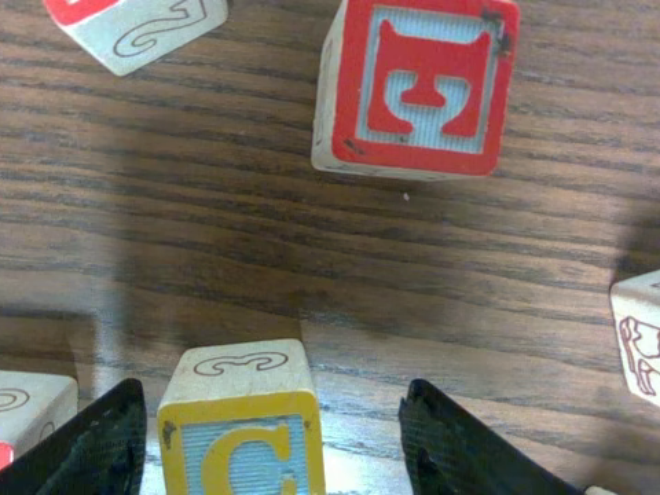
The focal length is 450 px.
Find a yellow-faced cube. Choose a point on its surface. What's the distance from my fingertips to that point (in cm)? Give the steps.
Where the fingertips would meet: at (265, 406), depth ≈ 9.5 cm
Yellow-faced cube: at (237, 417), depth ≈ 8.0 cm
Ahead = object depth - fingertip depth = 8.0 - 9.5 = -1.5 cm
Right of the fingertips ≈ -0.5 cm
Down from the fingertips ≈ -0.3 cm
Distance = sqrt(ahead^2 + right^2 + down^2) = sqrt((-1.5)^2 + (-0.5)^2 + (-0.3)^2) = 1.6 cm
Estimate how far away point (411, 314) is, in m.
0.11
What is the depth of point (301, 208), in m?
0.11
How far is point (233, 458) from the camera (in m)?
0.08
